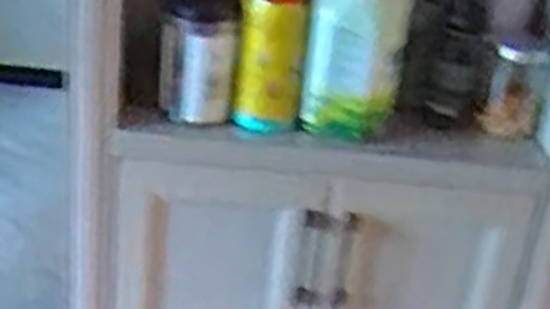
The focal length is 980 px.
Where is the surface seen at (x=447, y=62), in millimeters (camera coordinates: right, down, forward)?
(214, -113, 1209)

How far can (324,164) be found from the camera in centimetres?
119.8

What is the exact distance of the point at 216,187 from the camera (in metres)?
1.213

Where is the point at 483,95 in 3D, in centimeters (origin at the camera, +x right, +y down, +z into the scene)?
(26.2, -7.4, 122.5)

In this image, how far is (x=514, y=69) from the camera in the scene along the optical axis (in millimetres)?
1221

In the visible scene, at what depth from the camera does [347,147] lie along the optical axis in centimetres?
118.3

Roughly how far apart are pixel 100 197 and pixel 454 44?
476mm

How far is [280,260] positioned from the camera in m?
1.251

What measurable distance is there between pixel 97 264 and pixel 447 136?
1.550 ft

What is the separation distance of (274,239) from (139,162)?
0.195 metres

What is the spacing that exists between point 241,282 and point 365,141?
27.2cm

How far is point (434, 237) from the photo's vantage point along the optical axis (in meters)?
1.244

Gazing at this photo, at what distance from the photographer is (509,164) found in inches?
48.20

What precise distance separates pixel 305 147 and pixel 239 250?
183 millimetres

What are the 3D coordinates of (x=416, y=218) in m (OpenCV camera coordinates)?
(0.179, 0.081, 1.235)

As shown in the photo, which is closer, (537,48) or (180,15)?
(180,15)

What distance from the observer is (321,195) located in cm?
122.0

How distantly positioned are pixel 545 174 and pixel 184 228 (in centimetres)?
46.0

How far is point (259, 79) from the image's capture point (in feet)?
3.832
